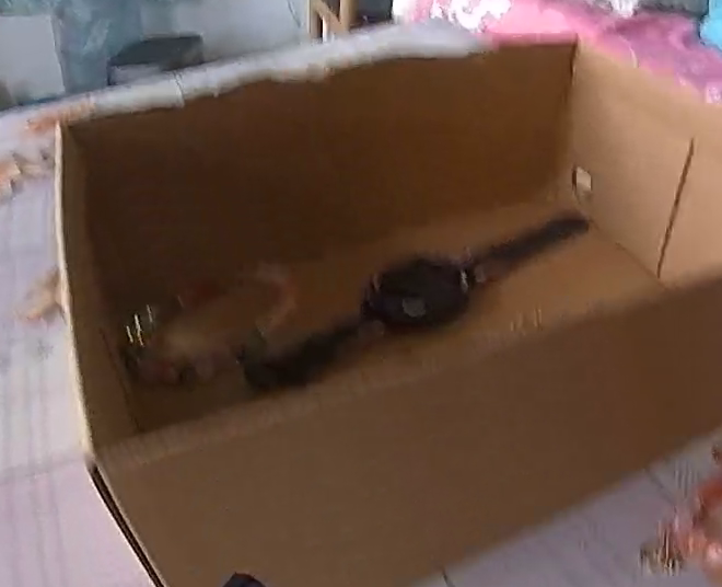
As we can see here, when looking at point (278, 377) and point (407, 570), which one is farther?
point (278, 377)

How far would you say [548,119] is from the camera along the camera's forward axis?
40.5 centimetres

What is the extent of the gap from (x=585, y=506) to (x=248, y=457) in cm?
15.8

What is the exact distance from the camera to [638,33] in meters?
0.703

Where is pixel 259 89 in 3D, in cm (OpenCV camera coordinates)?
(-5.4, -10.1, 32.4)

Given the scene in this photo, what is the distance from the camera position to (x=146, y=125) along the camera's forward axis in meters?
0.307

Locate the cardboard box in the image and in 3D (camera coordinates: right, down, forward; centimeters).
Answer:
(491, 433), at (3.6, 3.9, 18.1)

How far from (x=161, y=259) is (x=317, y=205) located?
9.0 cm

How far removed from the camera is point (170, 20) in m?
1.965

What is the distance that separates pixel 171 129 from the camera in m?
0.315

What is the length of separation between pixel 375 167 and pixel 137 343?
159 millimetres

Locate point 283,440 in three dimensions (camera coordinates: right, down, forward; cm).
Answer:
(-1.8, 3.2, 14.7)

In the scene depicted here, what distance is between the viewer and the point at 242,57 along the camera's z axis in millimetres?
2108

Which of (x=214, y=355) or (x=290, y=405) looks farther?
(x=214, y=355)

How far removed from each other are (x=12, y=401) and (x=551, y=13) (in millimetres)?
678

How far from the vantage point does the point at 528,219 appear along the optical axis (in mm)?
416

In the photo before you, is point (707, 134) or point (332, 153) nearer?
point (707, 134)

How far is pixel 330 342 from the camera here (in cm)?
31.9
